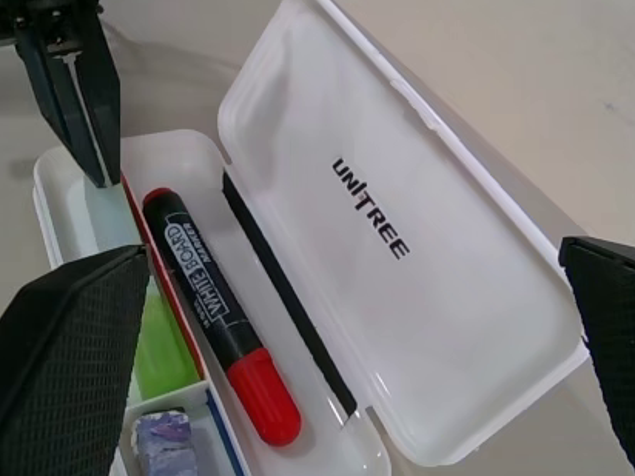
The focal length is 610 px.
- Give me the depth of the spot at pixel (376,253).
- About 9.0 in.
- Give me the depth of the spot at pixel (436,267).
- About 8.2 in.
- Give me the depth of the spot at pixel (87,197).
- About 10.4 in.
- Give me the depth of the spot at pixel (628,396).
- About 3.3 in.
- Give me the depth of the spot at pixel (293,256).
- About 10.1 in.
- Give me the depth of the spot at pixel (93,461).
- About 3.0 in.
